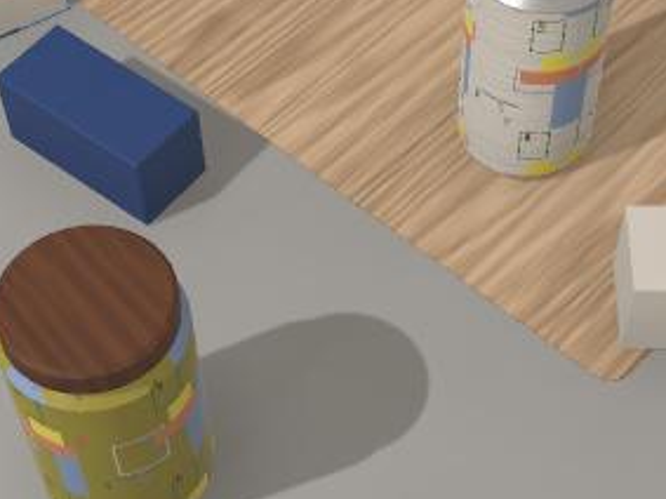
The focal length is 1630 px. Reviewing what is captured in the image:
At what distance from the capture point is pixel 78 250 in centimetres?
61.3

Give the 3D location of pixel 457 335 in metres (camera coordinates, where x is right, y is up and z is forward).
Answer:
(0.057, -0.039, 0.743)

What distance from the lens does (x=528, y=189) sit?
79.0 cm

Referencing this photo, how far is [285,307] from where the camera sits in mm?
754

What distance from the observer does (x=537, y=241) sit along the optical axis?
0.771 metres

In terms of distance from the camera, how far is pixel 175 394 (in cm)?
61.7

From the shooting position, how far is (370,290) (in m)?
0.758

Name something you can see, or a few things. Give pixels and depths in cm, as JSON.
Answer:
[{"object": "jar", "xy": [104, 377], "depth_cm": 58.5}, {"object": "box", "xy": [102, 123], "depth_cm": 76.0}]

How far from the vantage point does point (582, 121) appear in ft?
2.522

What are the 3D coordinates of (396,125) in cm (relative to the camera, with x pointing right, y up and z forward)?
(3.2, 6.2, 81.5)

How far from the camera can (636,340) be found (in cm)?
73.0
